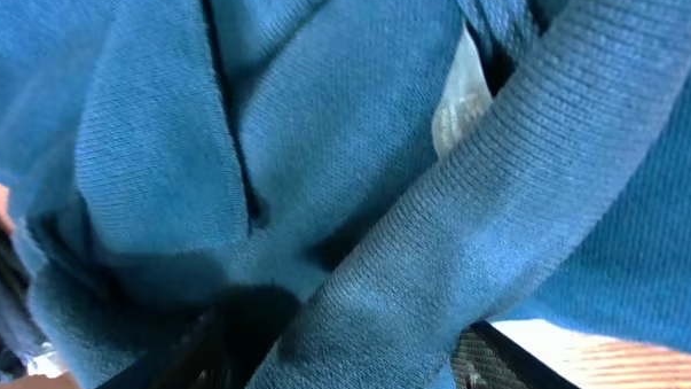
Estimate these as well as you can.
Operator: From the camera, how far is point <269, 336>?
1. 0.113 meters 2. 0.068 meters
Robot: 1. 0.113 meters
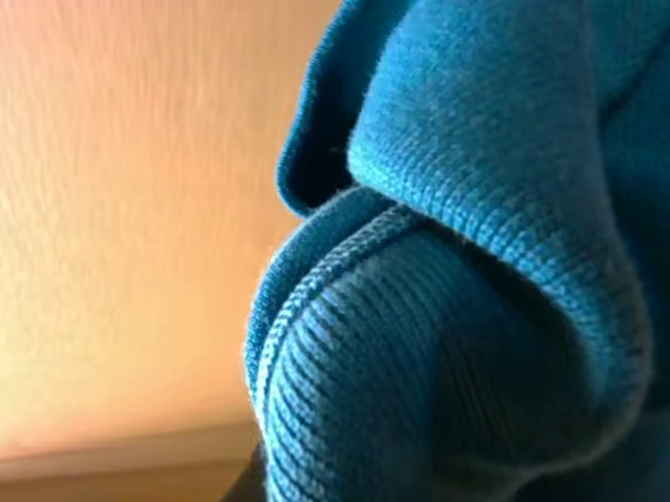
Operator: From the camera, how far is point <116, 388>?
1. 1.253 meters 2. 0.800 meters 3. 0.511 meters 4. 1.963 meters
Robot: 3. 0.511 meters
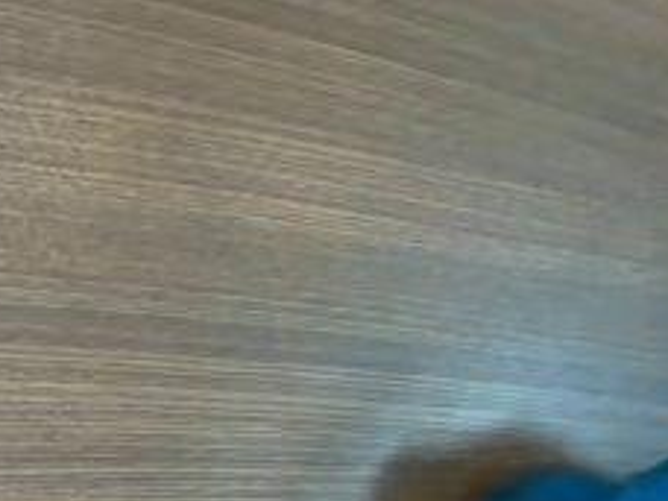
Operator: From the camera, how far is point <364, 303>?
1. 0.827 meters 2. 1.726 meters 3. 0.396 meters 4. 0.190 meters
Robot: 3. 0.396 meters
